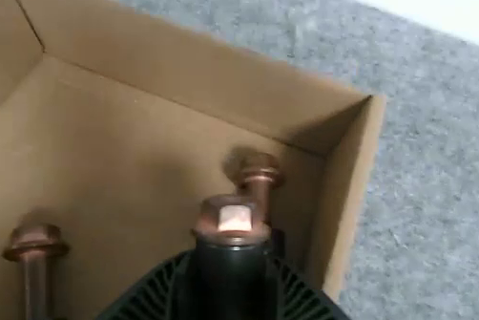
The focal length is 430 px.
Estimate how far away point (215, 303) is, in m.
0.115
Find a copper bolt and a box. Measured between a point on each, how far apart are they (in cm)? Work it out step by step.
Copper bolt: pixel (34, 245), depth ≈ 14.3 cm
Box: pixel (92, 116), depth ≈ 18.4 cm
Gap in the image plane ≈ 4.9 cm
Depth gap = 18.4 − 14.3 = 4.1 cm
Distance = √(gap in the image plane² + depth gap²) = √(4.9² + 4.1²) = 6.4 cm
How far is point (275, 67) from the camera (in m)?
0.145
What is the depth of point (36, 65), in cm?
19.0
